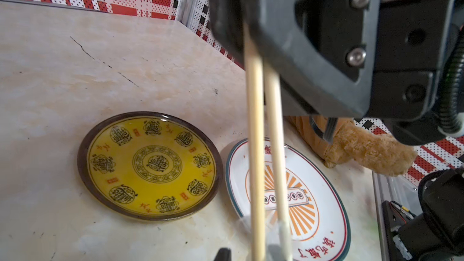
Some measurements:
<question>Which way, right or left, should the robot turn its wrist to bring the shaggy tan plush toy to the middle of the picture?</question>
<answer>right</answer>
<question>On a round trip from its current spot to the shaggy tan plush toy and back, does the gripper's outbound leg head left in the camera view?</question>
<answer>no</answer>
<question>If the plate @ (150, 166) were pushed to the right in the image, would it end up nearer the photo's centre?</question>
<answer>yes</answer>
